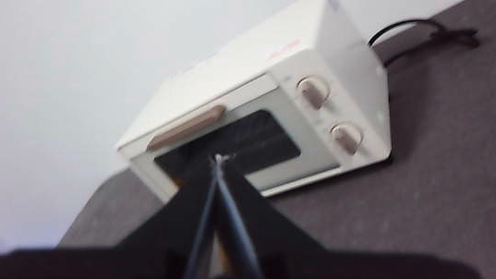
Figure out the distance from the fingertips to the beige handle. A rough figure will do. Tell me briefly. Looks like 15 inches.
